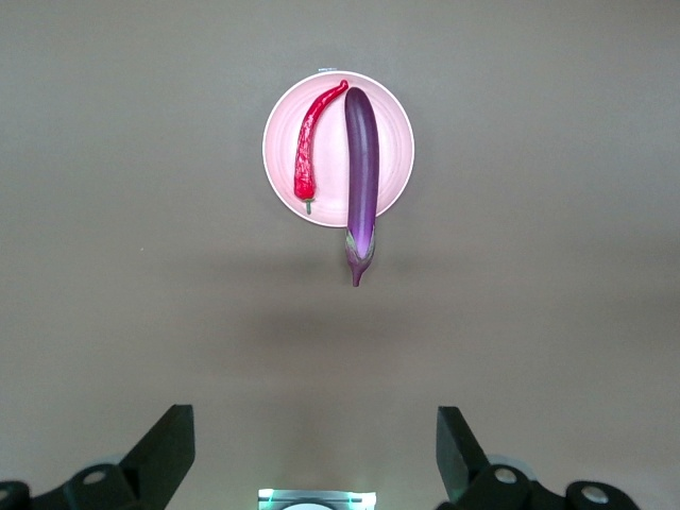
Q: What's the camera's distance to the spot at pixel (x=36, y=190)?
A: The spot at pixel (x=36, y=190) sits about 55.9 cm away.
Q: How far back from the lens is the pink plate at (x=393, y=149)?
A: The pink plate at (x=393, y=149) sits about 55.0 cm away.
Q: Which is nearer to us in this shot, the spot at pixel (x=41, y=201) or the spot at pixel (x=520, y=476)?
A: Pretty sure it's the spot at pixel (x=520, y=476).
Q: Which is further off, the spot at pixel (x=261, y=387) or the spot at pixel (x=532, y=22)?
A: The more distant is the spot at pixel (x=261, y=387).
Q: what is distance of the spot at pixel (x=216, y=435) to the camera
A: It's roughly 65.3 cm from the lens.
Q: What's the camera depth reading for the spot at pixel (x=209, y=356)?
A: About 62.1 cm from the camera.
